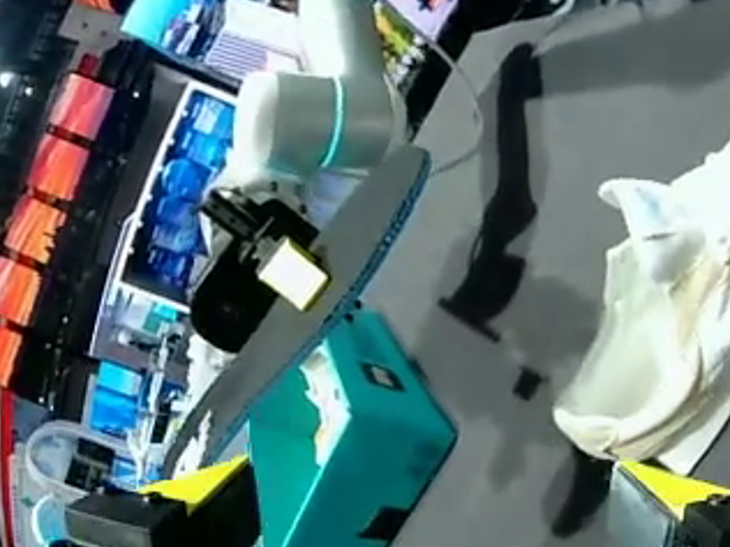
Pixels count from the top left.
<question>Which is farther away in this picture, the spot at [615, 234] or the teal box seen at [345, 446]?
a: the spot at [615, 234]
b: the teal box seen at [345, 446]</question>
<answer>b</answer>
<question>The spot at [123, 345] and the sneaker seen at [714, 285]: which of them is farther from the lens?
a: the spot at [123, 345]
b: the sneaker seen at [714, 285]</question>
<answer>a</answer>
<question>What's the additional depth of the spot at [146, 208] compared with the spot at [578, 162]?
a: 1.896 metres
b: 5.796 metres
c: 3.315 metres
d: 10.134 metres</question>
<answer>b</answer>
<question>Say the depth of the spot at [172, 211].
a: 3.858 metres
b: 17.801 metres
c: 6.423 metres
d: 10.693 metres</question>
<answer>c</answer>
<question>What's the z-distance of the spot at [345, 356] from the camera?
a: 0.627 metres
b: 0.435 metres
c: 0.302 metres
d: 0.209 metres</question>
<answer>a</answer>
